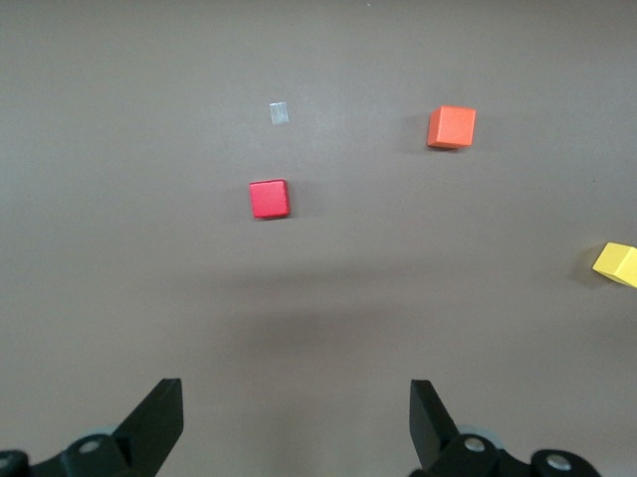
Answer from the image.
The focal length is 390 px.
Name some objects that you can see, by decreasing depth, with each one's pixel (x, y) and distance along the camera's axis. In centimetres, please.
clear tape piece: [279, 111]; 56.3 cm
red cube: [269, 199]; 54.1 cm
orange cube: [450, 126]; 52.9 cm

